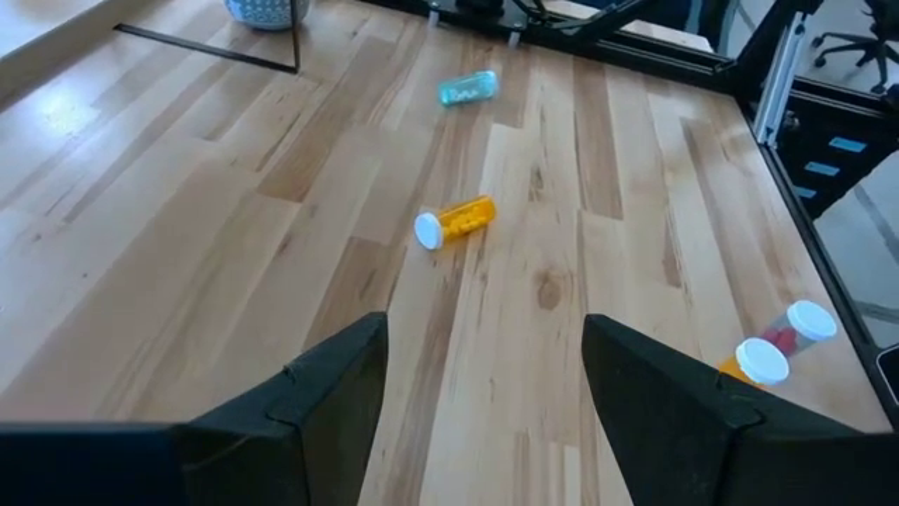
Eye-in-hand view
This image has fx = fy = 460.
Prompt: Sorting the orange bottle near (467, 217) and the light blue bottle near (469, 89) by pixel row counted from the top, smallest first, which ends up first in the list: the orange bottle near (467, 217) or the light blue bottle near (469, 89)?
a) the orange bottle
b) the light blue bottle
Response: b) the light blue bottle

Prompt: Starting above the light blue bottle near (469, 89), does the gripper need to move right in the image to reach the white cap near (809, 318)?
a) no
b) yes
Response: b) yes

Prompt: Facing the lens head-on, would the white cap near (809, 318) be off to your right or left?
a) right
b) left
Response: b) left

Prompt: Suppose the light blue bottle near (469, 89) and the white cap near (809, 318) traded spots. Would the light blue bottle near (469, 89) then be nearer the camera than the white cap near (809, 318)?
a) yes
b) no
Response: a) yes

